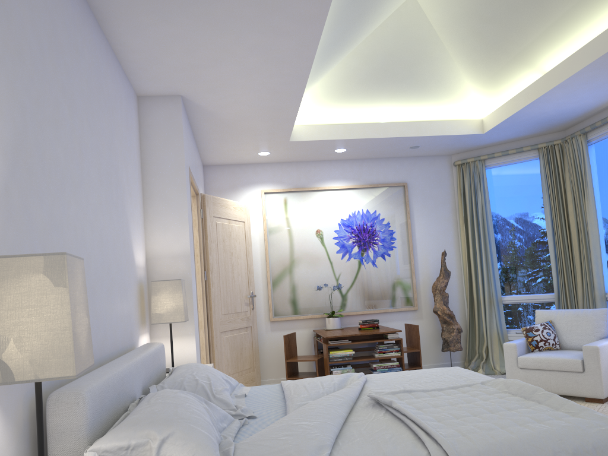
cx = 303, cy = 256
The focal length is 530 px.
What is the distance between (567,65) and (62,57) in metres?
3.55

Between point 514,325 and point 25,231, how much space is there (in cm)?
528

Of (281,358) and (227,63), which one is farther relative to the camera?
(281,358)

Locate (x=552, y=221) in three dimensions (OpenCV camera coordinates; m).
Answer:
(2.61, -0.36, 5.51)

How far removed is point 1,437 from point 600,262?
516 centimetres

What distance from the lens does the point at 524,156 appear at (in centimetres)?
567

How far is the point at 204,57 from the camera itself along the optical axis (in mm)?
3187

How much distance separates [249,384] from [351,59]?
10.8ft

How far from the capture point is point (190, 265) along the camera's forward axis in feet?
12.0

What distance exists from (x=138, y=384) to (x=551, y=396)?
1.71 meters

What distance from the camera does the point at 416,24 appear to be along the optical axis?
453 cm

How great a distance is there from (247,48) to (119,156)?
978 mm

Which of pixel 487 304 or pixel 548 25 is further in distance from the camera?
pixel 487 304

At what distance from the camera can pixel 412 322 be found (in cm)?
598

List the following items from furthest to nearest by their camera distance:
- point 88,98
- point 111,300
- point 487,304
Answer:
1. point 487,304
2. point 111,300
3. point 88,98

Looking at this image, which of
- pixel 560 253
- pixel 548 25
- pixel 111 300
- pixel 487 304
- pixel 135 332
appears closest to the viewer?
pixel 111 300

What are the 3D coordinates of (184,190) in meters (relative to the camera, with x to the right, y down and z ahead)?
(-0.84, -0.46, 3.70)

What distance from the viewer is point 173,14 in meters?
2.67

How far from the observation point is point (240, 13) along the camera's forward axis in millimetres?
2716

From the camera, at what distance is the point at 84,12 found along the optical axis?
2440 mm

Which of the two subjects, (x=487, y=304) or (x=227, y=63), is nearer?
(x=227, y=63)

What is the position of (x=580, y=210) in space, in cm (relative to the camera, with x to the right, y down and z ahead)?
(274, -45, 522)

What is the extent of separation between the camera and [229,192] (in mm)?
5841
